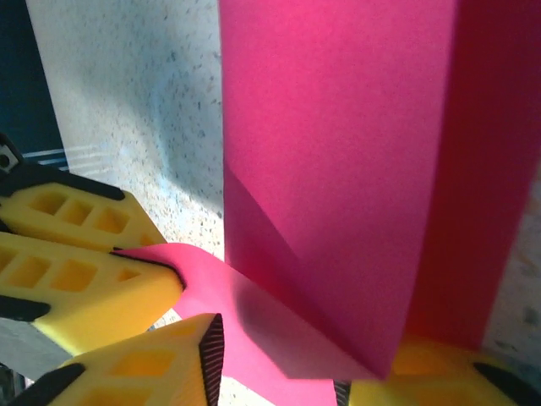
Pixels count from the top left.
**What distance is pixel (478, 253) from the camera at?
a) 0.034 m b) 0.064 m**
b

**Can you tell me whether pixel (292, 247) or pixel (424, 216) is closer to the camera?
a) pixel (424, 216) b) pixel (292, 247)**
a

**Tell me if pixel (461, 307) is farther away than pixel (72, 49).
a) No b) Yes**
a

**Compute the depth of pixel (259, 264) in camera coordinates.
a) 0.122 m b) 0.319 m c) 0.075 m d) 0.197 m**
a

**What is the true 3D distance from pixel (478, 253) to pixel (461, 307)? Give it in metres.**
0.013 m

**Report the depth value at pixel (181, 75).
a) 0.216 m b) 0.468 m c) 0.318 m d) 0.147 m**
d

